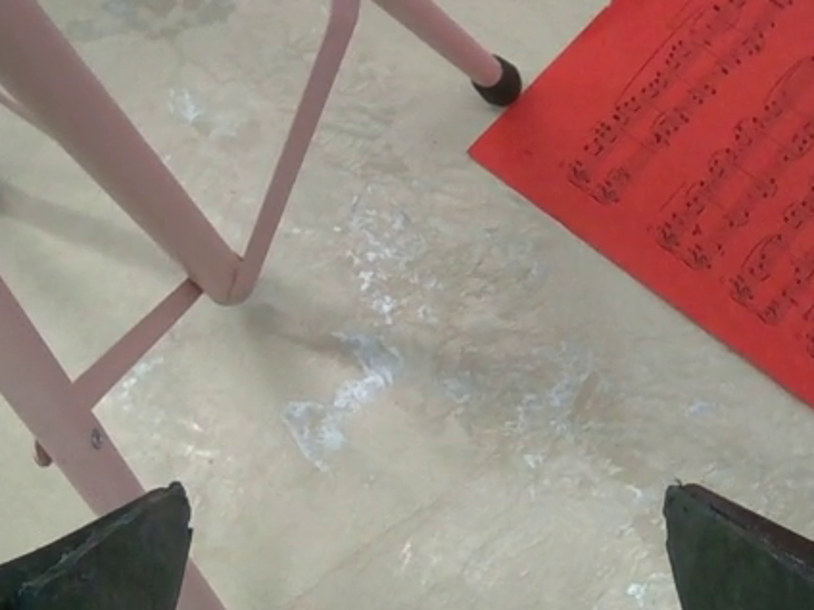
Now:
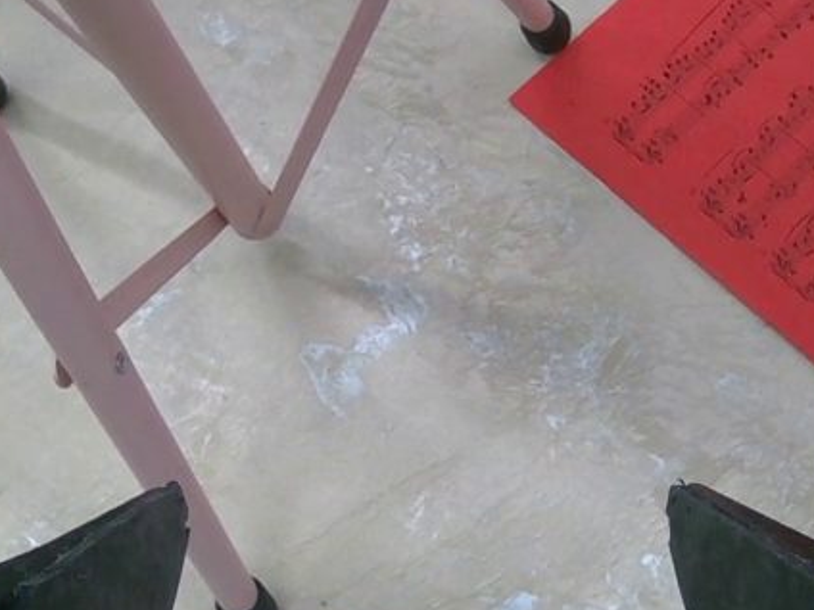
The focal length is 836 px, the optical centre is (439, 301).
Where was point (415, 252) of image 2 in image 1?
[387, 305]
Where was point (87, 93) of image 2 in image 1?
[62, 175]
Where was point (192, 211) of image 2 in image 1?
[169, 282]
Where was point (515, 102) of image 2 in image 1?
[473, 154]
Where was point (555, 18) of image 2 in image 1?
[504, 72]
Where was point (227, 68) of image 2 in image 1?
[195, 141]
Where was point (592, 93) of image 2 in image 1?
[546, 139]
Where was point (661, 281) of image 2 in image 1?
[625, 315]
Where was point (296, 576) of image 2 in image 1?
out of view
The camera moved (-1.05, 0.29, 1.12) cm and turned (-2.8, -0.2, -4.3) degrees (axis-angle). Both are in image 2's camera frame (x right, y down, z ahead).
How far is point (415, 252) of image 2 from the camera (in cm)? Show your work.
Same point in image 1: (387, 305)
Lens distortion: small
Without the rotation = (387, 305) rotated by (2.8, 0.2, 4.3) degrees = (391, 260)
Shift in x = 391 − 415 = -24 px
Pixels from centre = 391 − 439 = -48 px
Depth = (focal length × move right − pixels from centre × move ahead) ÷ shift = (836 × (-1.05) − (-48) × 1.12) ÷ (-24) = (-877.8 − (-53.76)) ÷ (-24) = -824.04 ÷ (-24) = 34.3 cm
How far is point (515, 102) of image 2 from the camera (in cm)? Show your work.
Same point in image 1: (473, 154)
Lens distortion: small
Without the rotation = (473, 154) rotated by (2.8, 0.2, 4.3) degrees = (489, 115)
Shift in x = 489 − 515 = -26 px
Pixels from centre = 489 − 439 = 50 px
Depth = (focal length × move right − pixels from centre × move ahead) ÷ shift = (836 × (-1.05) − 50 × 1.12) ÷ (-26) = (-877.8 − 56) ÷ (-26) = -933.8 ÷ (-26) = 35.9 cm
